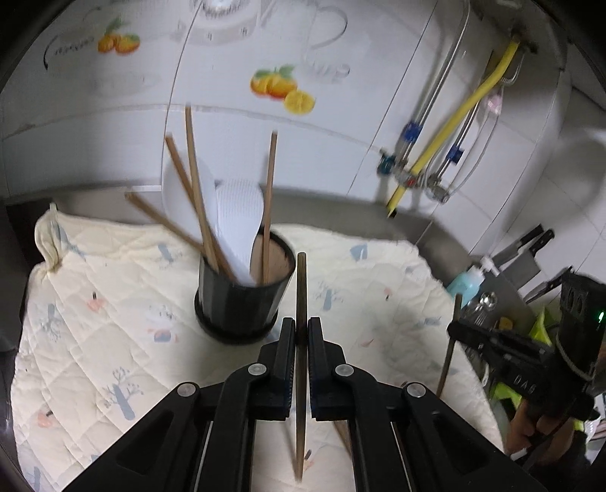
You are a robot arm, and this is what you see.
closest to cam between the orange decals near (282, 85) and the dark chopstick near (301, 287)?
dark chopstick
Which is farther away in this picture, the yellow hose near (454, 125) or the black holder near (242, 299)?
yellow hose
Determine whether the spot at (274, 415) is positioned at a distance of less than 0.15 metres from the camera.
Yes
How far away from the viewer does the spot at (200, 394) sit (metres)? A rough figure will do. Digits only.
0.07
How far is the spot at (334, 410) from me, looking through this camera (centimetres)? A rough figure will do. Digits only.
7
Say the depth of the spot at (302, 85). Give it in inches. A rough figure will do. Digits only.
10
